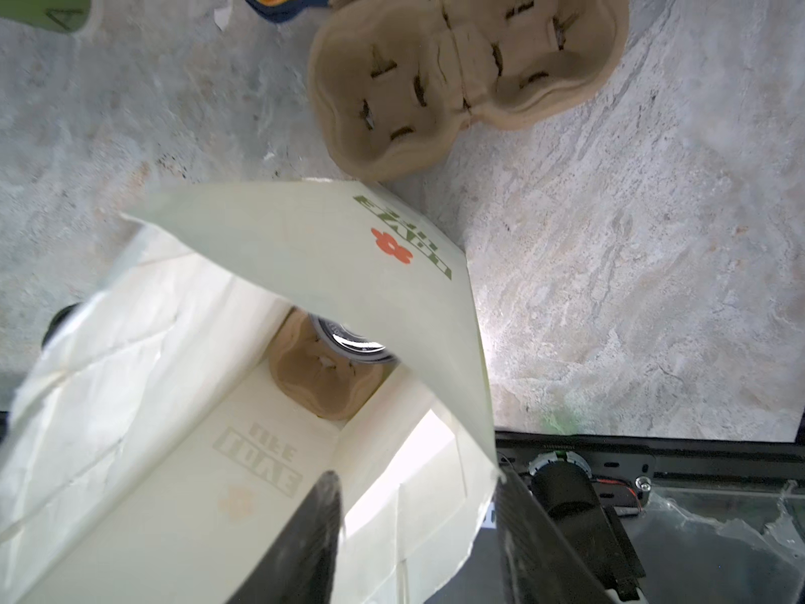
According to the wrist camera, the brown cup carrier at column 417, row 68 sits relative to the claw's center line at 12.1 cm up.
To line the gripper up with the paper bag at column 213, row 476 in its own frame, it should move 14.0 cm to the left and 12.1 cm down.
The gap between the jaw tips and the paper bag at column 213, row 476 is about 20.9 cm.
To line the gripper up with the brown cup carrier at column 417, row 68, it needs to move 0.2 cm to the right.
